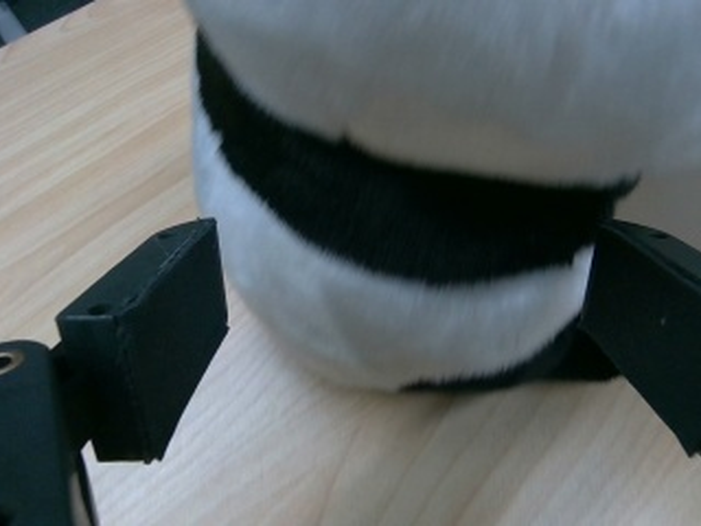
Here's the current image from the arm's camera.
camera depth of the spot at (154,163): 9.9 in.
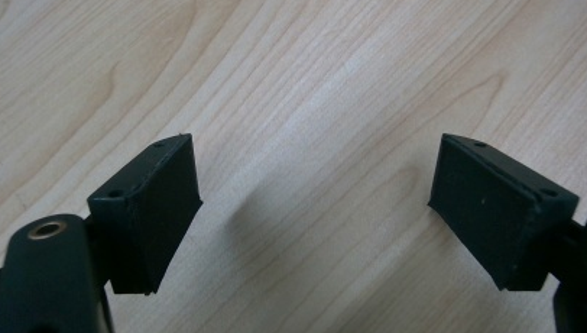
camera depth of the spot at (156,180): 2.9 in.
